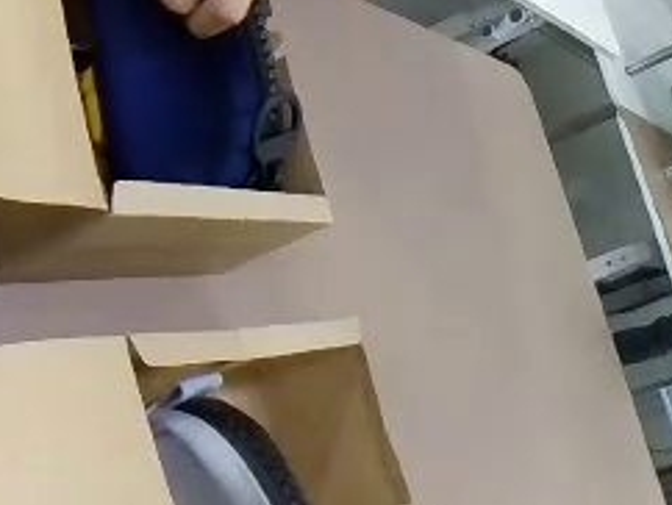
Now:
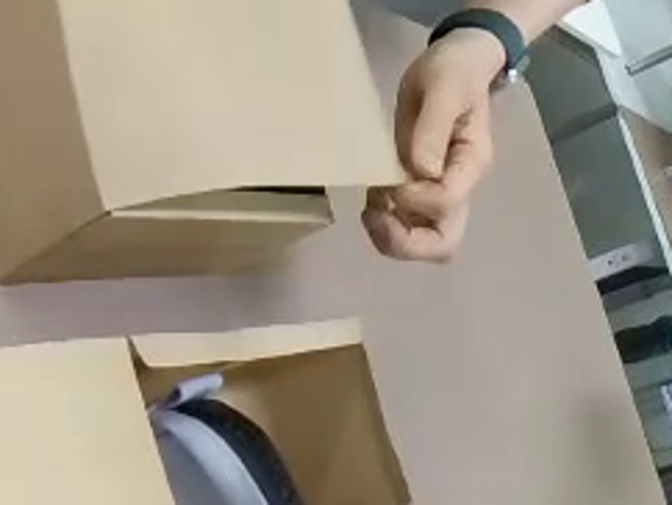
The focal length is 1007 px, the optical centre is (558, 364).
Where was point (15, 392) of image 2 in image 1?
[13, 391]
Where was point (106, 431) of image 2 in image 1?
[105, 430]
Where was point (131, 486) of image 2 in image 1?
[130, 486]
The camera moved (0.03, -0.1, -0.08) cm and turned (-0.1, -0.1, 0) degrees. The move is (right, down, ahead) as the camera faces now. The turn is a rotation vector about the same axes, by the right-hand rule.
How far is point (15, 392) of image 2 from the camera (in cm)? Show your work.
Match in image 1: (13, 391)
Lens distortion: too large to triangulate
Depth ≈ 32.9 cm
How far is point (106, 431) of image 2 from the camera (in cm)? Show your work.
Match in image 1: (105, 430)
Lens distortion: too large to triangulate
Depth ≈ 36.4 cm
